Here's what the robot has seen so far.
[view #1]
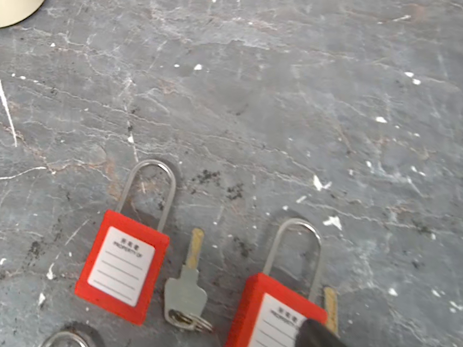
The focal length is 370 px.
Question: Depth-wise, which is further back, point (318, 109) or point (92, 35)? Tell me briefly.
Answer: Point (318, 109) lies farther out.

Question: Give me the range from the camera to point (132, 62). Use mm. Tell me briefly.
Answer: Somewhere near 262 mm.

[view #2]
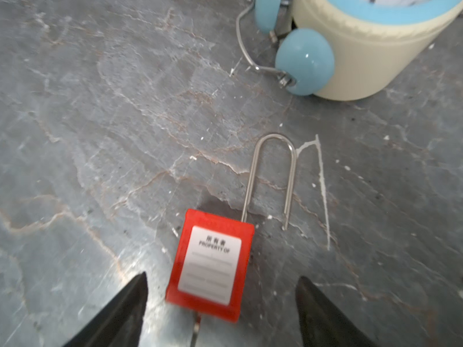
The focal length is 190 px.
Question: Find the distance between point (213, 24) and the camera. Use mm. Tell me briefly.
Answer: Estimated at 155 mm.

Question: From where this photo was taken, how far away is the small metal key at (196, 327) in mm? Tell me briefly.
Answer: Maybe 114 mm.

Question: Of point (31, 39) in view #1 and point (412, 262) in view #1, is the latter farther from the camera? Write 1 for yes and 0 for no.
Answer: 1

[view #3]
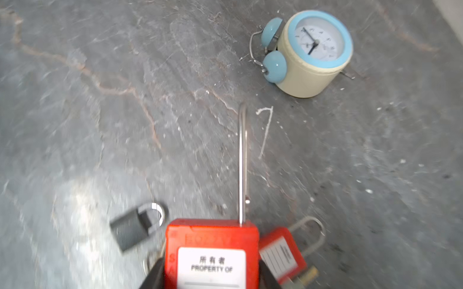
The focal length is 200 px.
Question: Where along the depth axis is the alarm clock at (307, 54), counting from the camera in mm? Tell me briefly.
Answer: It's 245 mm away.

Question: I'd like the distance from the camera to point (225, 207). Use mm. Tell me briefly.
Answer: Depth: 221 mm.

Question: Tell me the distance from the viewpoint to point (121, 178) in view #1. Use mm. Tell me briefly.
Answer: Roughly 231 mm from the viewpoint.

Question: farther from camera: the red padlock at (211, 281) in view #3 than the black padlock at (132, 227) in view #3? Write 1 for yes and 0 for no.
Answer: 0

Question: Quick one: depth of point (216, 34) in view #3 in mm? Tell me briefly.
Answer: It's 283 mm away.

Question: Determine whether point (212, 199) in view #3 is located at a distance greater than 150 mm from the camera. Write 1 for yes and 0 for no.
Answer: 1

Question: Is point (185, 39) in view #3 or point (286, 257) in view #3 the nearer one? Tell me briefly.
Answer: It looks like point (286, 257) in view #3 is nearer.

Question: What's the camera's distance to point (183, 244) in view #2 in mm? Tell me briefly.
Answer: I'd estimate 103 mm.

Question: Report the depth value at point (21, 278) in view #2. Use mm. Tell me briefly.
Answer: Roughly 118 mm from the viewpoint.

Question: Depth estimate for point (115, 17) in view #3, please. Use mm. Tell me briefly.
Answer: Approximately 256 mm.

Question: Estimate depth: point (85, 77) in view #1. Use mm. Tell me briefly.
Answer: Looks like 245 mm.

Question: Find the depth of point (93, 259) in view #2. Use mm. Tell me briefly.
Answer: The camera is 120 mm from point (93, 259) in view #2.

